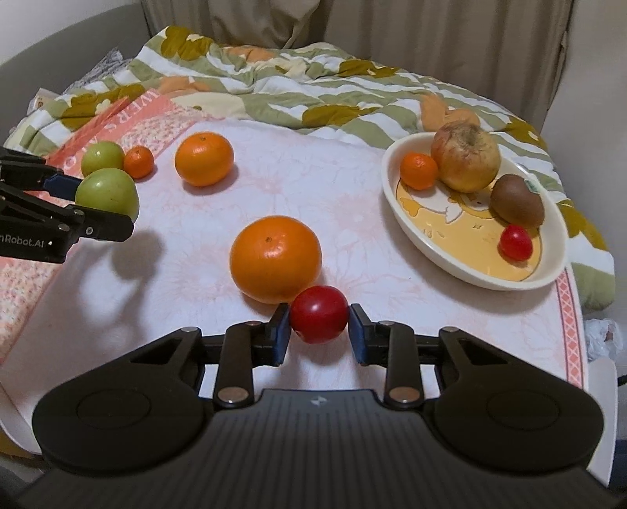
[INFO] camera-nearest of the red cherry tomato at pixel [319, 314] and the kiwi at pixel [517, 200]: the red cherry tomato
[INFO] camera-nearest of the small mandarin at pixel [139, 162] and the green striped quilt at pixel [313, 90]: the small mandarin
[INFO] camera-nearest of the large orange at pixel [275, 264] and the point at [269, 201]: the large orange at pixel [275, 264]
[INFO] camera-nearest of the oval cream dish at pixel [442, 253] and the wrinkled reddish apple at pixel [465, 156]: the oval cream dish
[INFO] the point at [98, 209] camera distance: 154 mm
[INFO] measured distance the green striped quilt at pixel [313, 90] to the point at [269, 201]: 739 mm
